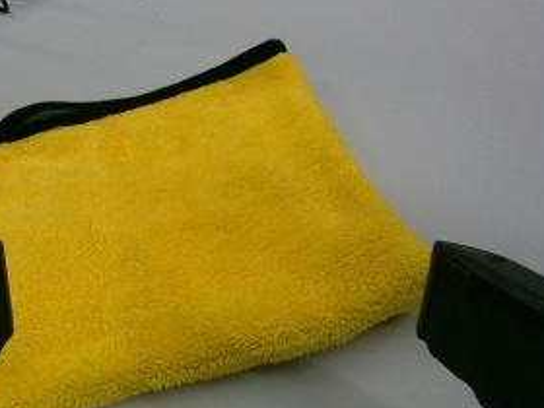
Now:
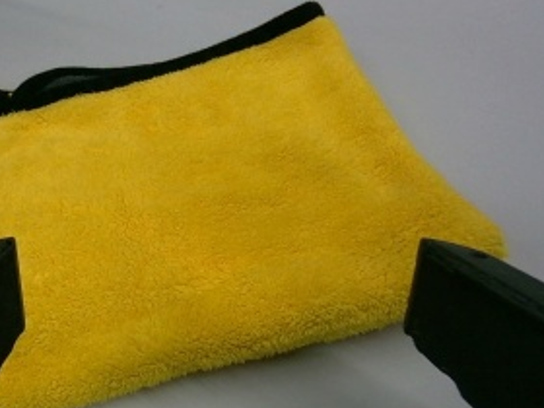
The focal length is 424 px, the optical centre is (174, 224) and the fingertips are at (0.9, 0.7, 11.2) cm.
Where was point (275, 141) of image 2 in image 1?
[235, 170]
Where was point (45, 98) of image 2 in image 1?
[25, 131]
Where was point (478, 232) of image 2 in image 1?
[412, 256]
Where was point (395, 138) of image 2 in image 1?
[347, 167]
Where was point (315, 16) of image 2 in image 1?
[277, 52]
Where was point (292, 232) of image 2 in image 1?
[245, 257]
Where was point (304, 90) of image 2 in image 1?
[265, 121]
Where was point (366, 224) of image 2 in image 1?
[314, 249]
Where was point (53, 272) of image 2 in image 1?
[19, 296]
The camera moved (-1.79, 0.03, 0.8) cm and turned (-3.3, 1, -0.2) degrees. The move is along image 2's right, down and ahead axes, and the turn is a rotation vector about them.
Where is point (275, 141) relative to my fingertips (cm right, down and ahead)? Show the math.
In image 1: (235, 170)
Lens distortion: small
Corrected for the turn = (235, 170) rotated by (3.3, -1, 0.2) degrees = (228, 145)
Disparity in x = 228 - 275 = -47 px
Pixels from centre = 228 - 174 = 54 px
Depth = (focal length * move right - pixels from centre * move ahead) / disparity = (424 * (-1.79) - 54 * 0.8) / (-47) = (-758.96 - 43.2) / (-47) = -802.16 / (-47) = 17.1 cm
Right of the camera = (x - centre x) * depth / focal length = (275 - 174) * 17.1 / 424 = 4.1 cm
Down from the camera = (y - centre y) * depth / focal length = (141 - 224) * 17.1 / 424 = -3.3 cm
From the fingertips = (right, down, depth) - fingertips = (4.1, -3.3, 17.1) - (0.9, 0.7, 11.2) = (3.2, -4.0, 5.9) cm
Between the fingers? no
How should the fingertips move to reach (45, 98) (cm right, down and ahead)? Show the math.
In image 1: (25, 131)
Lens distortion: small
Corrected for the turn = (25, 131) rotated by (3.3, -1, 0.2) degrees = (15, 104)
Disparity in x = 15 - 45 = -30 px
Pixels from centre = 15 - 174 = -159 px
Depth = (focal length * move right - pixels from centre * move ahead) / disparity = (424 * (-1.79) - (-159) * 0.8) / (-30) = (-758.96 - (-127.2)) / (-30) = -631.76 / (-30) = 21.1 cm
Right of the camera = (x - centre x) * depth / focal length = (45 - 174) * 21.1 / 424 = -6.4 cm
Down from the camera = (y - centre y) * depth / focal length = (98 - 224) * 21.1 / 424 = -6.3 cm
From the fingertips = (right, down, depth) - fingertips = (-6.4, -6.3, 21.1) - (0.9, 0.7, 11.2) = (-7.3, -7.0, 9.9) cm
Between the fingers? no
